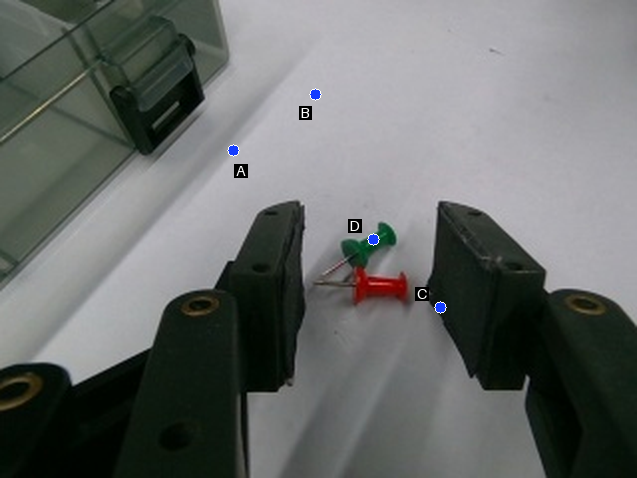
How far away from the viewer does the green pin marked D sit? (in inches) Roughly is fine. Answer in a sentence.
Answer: It's 4 inches away.
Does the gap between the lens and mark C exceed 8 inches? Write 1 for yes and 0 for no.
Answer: 0
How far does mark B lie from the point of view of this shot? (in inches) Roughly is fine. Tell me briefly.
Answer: Close to 6 inches.
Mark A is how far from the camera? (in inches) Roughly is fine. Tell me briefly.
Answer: 5 inches or so.
